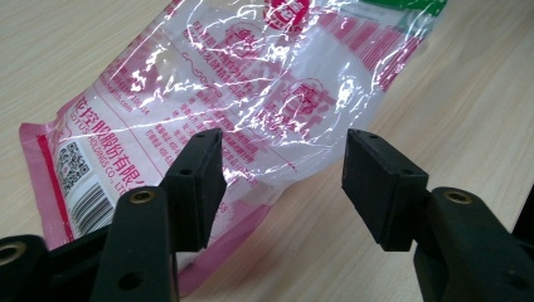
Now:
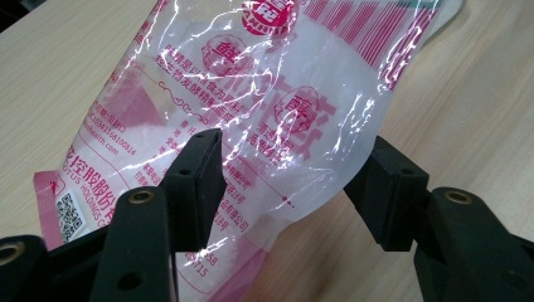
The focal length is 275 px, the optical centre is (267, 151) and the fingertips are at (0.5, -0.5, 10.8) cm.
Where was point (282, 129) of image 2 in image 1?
[288, 111]
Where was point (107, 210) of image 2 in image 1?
[116, 159]
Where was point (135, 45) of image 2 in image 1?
[164, 15]
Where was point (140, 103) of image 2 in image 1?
[161, 68]
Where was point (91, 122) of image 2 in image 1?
[109, 78]
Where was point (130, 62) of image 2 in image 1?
[157, 28]
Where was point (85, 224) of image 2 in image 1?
[92, 170]
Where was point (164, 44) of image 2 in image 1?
[192, 20]
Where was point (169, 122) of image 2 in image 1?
[185, 90]
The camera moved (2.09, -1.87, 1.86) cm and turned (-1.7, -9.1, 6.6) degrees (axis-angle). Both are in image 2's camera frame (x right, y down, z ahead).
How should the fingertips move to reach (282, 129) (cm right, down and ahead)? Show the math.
Match in image 1: (288, 111)
Lens distortion: small
With the camera's turn undone = (288, 111) rotated by (1.7, 9.1, -6.6) degrees = (328, 97)
Parallax in x = 328 − 282 = 46 px
Pixels from centre = 328 − 267 = 61 px
Depth = (focal length × move right − pixels from centre × move ahead) / parallax = (275 × 2.09 − 61 × 1.86) / 46 = (574.75 − 113.46) / 46 = 461.29 / 46 = 10.0 cm
Right of the camera = (x − centre x) × depth / focal length = (282 − 267) × 10.0 / 275 = 0.5 cm
Down from the camera = (y − centre y) × depth / focal length = (129 − 151) × 10.0 / 275 = -0.8 cm
Offset = (right, down, depth) − fingertips = (0.5, -0.8, 10.0) − (0.5, -0.5, 10.8) = (0.0, -0.3, -0.8) cm
Would closing now pinch that exact spot? yes
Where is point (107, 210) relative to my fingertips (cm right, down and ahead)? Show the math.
Match in image 1: (116, 159)
Lens distortion: small
With the camera's turn undone = (116, 159) rotated by (1.7, 9.1, -6.6) degrees = (170, 164)
Parallax in x = 170 − 107 = 63 px
Pixels from centre = 170 − 267 = -97 px
Depth = (focal length × move right − pixels from centre × move ahead) / parallax = (275 × 2.09 − (-97) × 1.86) / 63 = (574.75 − (-180.42)) / 63 = 755.17 / 63 = 12.0 cm
Right of the camera = (x − centre x) × depth / focal length = (107 − 267) × 12.0 / 275 = -7.0 cm
Down from the camera = (y − centre y) × depth / focal length = (210 − 151) × 12.0 / 275 = 2.6 cm
Offset = (right, down, depth) − fingertips = (-7.0, 2.6, 12.0) − (0.5, -0.5, 10.8) = (-7.5, 3.1, 1.2) cm
Would closing now pinch that exact spot? no
